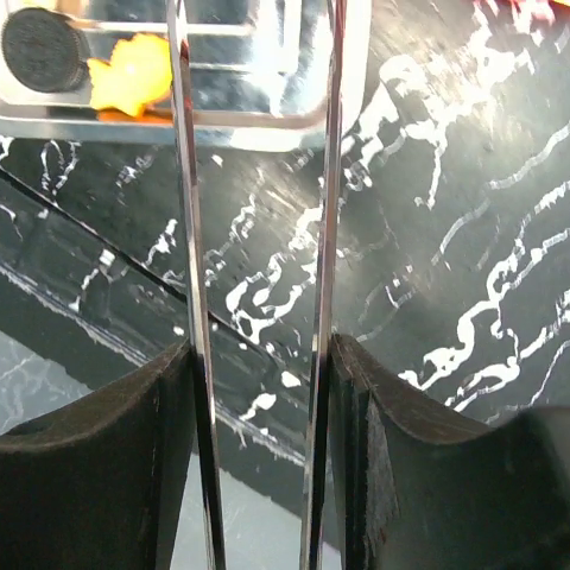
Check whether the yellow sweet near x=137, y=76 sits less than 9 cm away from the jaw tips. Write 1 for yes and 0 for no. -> 0
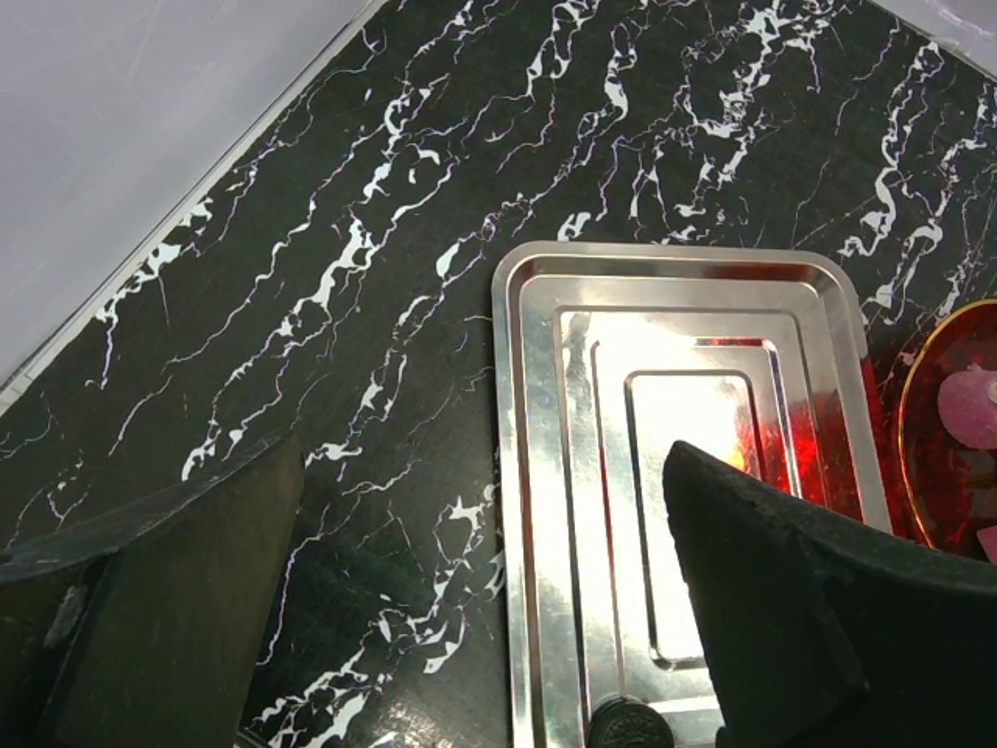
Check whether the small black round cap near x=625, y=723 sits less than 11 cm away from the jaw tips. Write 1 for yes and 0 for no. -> 0
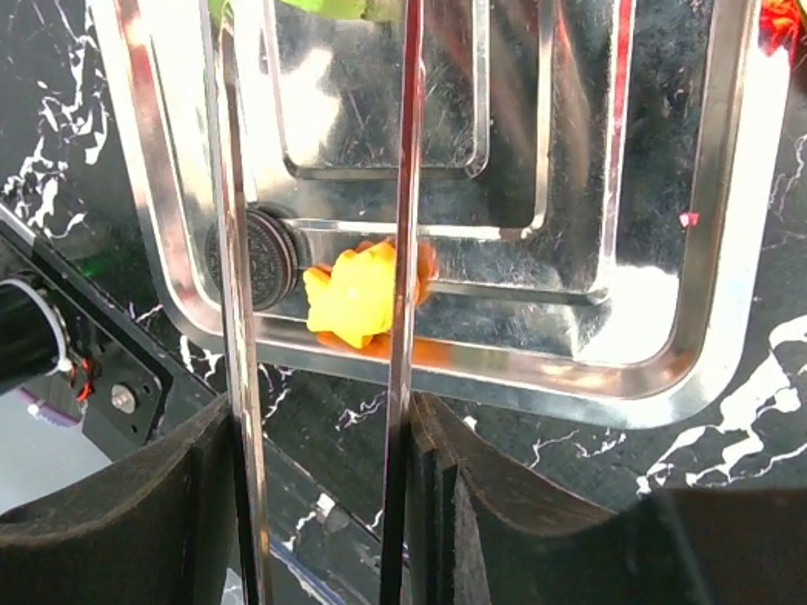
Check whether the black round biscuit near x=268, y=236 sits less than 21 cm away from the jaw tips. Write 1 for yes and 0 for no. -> 1
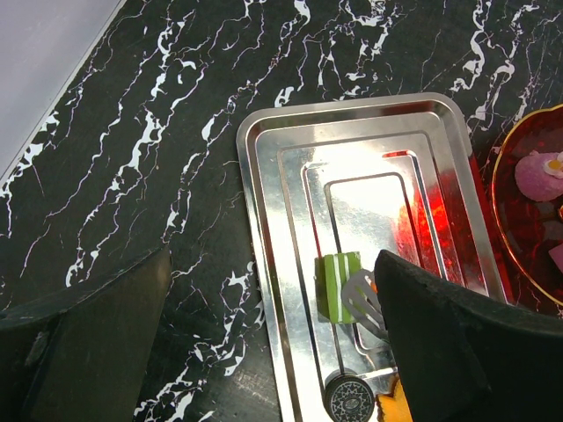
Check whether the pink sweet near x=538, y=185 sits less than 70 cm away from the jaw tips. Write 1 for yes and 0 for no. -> 1
